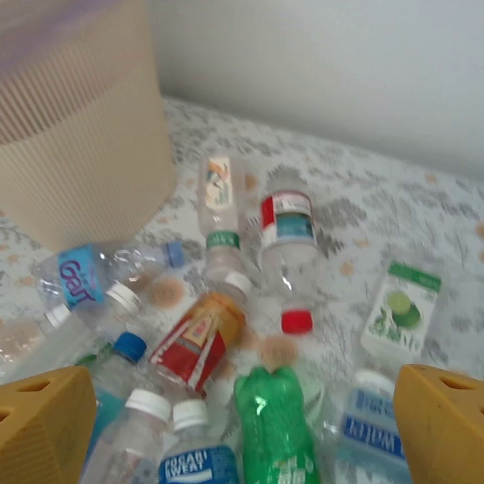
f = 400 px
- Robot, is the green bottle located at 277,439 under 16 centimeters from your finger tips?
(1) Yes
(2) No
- 2
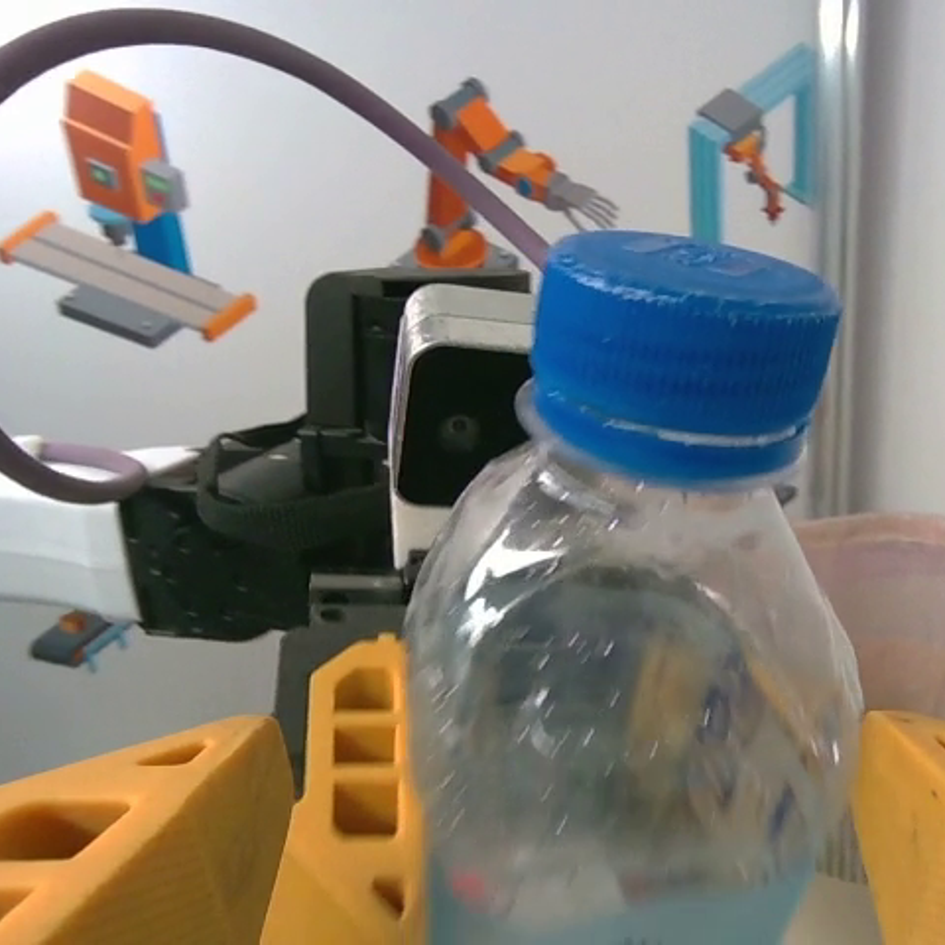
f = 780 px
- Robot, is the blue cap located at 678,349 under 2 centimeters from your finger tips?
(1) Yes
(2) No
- 2
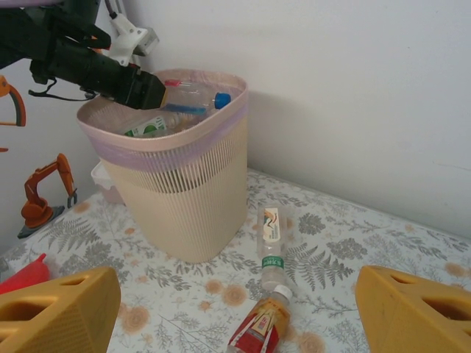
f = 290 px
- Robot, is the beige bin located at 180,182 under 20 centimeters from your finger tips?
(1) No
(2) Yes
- 1
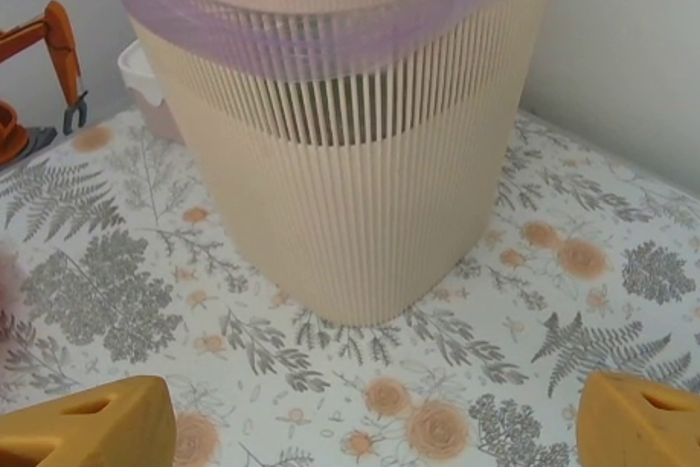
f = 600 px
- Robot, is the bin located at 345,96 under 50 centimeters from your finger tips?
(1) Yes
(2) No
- 1
